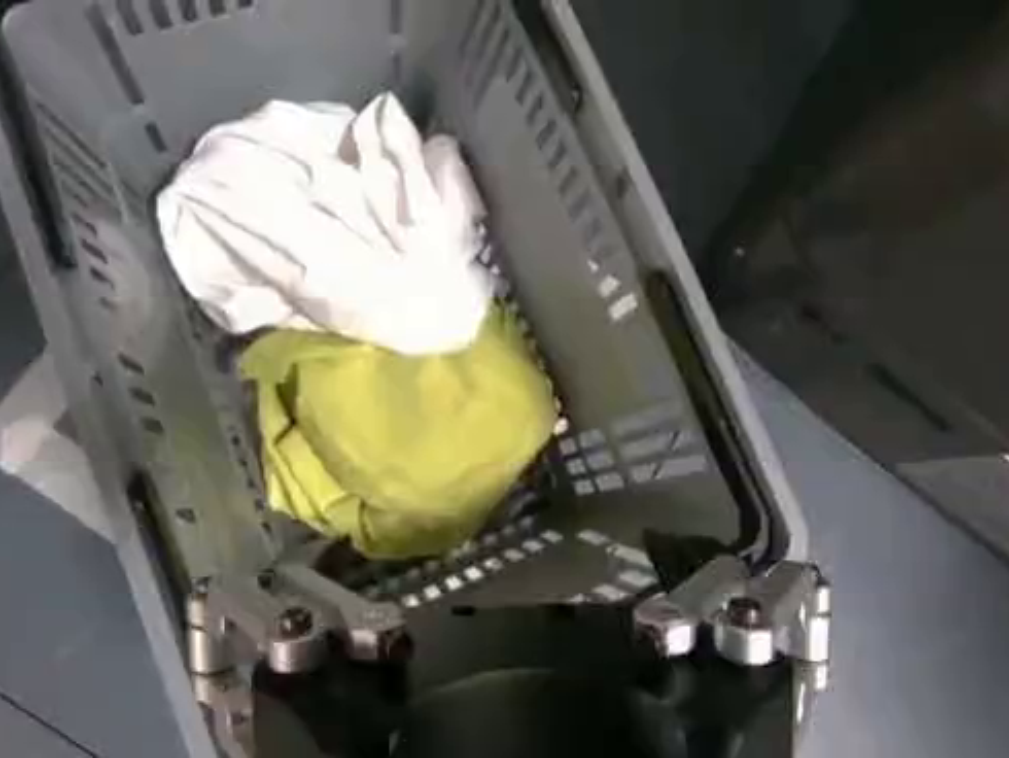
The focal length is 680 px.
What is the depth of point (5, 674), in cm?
45.2
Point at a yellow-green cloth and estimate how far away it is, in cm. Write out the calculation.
Location: (402, 425)
Edges: (262, 455), (554, 419)
Apparent span = √((554 − 262)² + (455 − 419)²) = 294 px
True span ≈ 20.0 cm
Distance from the camera = focal length × true span / apparent span = 680 × 20.0 / 294 = 46.3 cm
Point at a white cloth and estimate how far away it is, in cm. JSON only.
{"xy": [338, 217], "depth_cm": 45.3}
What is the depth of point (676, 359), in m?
0.360
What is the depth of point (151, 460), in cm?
31.8
